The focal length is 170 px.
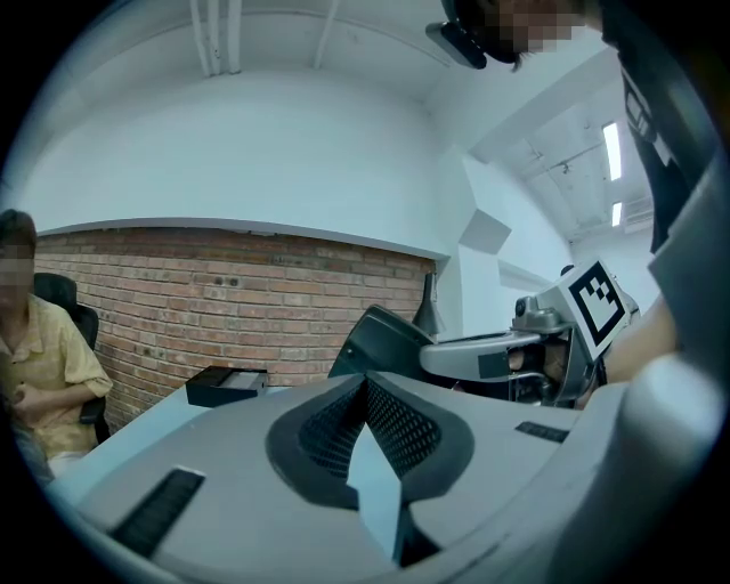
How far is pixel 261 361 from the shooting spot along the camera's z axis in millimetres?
620

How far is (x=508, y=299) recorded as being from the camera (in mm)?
1291

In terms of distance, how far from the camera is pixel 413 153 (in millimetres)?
916

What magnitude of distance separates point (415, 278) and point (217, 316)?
38.56 inches

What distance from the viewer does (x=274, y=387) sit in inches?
24.28

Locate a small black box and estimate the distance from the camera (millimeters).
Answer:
(227,386), 423 millimeters

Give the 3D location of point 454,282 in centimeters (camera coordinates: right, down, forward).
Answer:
(47.4, -4.5, 85.5)

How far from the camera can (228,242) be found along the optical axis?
0.623m

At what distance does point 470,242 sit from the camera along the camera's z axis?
85.5 centimetres

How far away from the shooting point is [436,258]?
91.8 cm

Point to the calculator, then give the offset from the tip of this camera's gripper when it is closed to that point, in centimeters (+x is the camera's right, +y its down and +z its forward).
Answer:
(382, 339), offset (0.9, -0.6, 5.2)

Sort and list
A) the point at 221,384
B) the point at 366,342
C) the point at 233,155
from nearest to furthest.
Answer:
the point at 366,342 → the point at 221,384 → the point at 233,155

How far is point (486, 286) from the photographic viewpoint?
87.6 cm

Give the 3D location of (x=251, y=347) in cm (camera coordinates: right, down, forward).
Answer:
(-46.8, 23.3, 61.3)

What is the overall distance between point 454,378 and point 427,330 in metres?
0.475

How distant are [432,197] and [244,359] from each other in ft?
4.147

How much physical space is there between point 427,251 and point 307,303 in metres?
0.634

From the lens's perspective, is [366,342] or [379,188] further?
[379,188]

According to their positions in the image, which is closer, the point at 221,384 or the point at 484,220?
the point at 221,384
